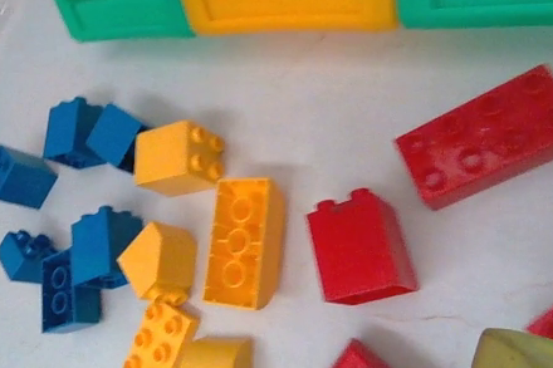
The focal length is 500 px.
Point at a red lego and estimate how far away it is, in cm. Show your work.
Position in the image: (524, 123)
Edges: (474, 99), (512, 176)
Span in the image = sqrt((512 - 474)**2 + (176 - 99)**2) = 86 px
Real span ~ 3.4 cm
Depth = focal length * real span / span in the image = 500 * 3.4 / 86 = 19.8 cm
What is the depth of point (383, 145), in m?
0.236
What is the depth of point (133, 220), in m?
0.308
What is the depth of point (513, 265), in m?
0.193
